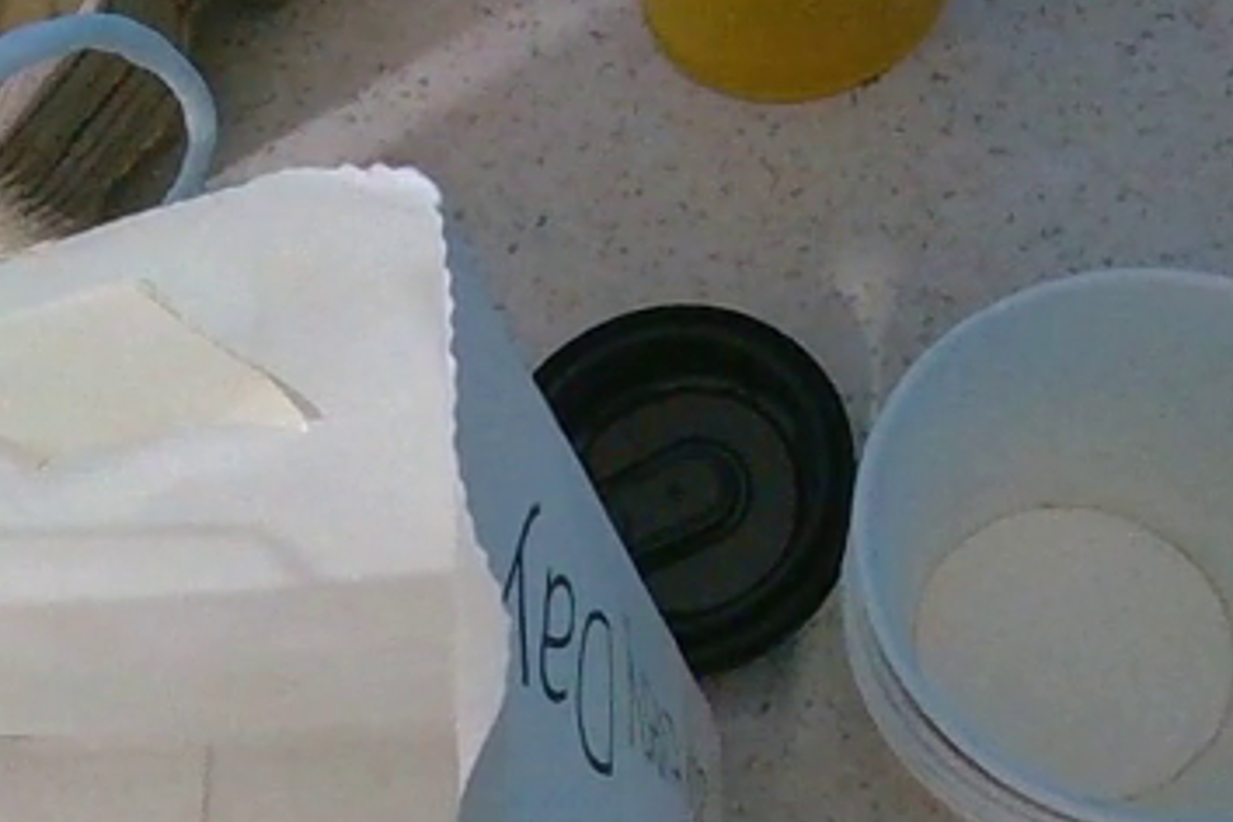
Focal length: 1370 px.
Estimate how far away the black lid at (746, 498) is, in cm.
33.8
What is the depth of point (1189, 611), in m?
0.274
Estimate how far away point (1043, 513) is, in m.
0.286
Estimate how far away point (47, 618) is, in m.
0.254
